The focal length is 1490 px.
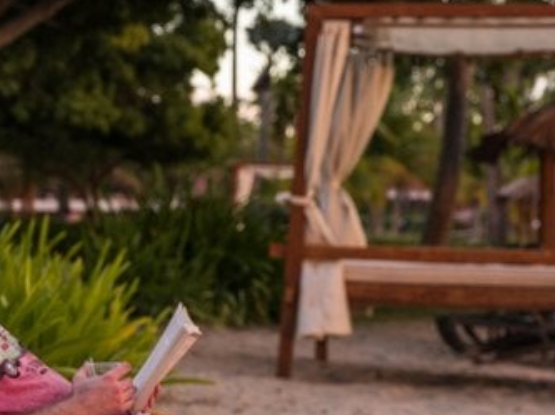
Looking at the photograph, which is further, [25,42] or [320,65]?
[25,42]

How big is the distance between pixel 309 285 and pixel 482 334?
22.0 ft

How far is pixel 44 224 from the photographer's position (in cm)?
825

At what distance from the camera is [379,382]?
423 inches

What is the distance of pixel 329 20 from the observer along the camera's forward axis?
10.1 m

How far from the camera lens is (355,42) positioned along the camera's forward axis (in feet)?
34.8

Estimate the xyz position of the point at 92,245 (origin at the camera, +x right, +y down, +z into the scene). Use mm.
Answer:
(-1692, 351, 13584)

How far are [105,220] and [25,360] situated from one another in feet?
36.3

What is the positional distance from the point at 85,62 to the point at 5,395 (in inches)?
716

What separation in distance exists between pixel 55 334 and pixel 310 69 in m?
3.91

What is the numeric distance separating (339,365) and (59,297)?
5079 mm

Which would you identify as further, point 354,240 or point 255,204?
point 255,204

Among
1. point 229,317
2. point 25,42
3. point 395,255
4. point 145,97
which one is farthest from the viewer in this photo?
point 145,97

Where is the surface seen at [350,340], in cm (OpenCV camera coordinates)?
(69, 126, 1419)

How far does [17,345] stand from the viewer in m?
3.46

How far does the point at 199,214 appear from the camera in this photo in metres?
14.9

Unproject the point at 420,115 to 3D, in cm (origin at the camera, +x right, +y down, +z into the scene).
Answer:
(592, -380, 6271)

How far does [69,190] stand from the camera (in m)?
40.8

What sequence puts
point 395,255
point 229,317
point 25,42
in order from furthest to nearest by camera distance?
point 25,42, point 229,317, point 395,255

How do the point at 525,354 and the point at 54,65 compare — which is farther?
the point at 54,65

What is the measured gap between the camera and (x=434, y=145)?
58.1 metres

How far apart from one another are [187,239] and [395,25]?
504 centimetres

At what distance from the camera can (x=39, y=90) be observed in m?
23.1
